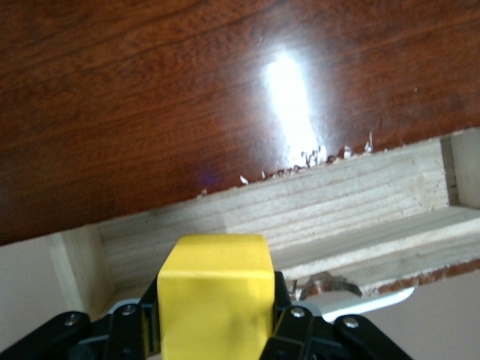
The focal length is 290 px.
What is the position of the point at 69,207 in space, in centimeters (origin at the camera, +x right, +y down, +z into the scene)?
(-8.6, 1.3, 14.4)

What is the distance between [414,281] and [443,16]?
0.504 ft

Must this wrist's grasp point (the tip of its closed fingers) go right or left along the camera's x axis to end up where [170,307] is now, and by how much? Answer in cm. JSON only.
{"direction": "left", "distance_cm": 2.0}

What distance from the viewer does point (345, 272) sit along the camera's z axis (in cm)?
20.2

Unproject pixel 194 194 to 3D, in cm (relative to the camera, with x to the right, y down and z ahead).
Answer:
(-2.4, 0.6, 14.7)

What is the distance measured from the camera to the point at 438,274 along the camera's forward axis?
18.4cm

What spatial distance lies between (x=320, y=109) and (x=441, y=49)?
0.07m

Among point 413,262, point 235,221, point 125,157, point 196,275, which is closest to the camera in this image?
point 196,275

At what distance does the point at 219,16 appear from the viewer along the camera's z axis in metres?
0.14

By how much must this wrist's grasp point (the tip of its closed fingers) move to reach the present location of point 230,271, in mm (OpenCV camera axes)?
(6, -21, -37)

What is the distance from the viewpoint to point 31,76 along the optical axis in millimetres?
140

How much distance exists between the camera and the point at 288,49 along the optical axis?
0.15 metres

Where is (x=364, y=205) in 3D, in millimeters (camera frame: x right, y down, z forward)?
(104, 21, 245)

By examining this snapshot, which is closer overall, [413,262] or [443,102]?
[443,102]

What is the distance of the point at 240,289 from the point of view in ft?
0.41

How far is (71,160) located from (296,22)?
132 mm

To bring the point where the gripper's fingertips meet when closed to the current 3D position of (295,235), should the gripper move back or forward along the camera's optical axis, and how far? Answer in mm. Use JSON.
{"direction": "forward", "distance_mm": 79}

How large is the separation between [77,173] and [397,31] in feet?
0.58

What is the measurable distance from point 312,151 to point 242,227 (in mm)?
110

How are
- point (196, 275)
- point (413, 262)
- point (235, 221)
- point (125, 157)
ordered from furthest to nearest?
point (235, 221), point (413, 262), point (125, 157), point (196, 275)

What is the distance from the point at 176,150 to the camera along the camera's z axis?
0.15 meters

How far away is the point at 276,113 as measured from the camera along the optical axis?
14.8 centimetres

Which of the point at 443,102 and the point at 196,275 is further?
the point at 443,102

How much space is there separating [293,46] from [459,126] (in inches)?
3.87

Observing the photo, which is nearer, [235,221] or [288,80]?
[288,80]

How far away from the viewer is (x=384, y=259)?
20.3cm

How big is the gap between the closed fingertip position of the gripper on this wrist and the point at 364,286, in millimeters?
92
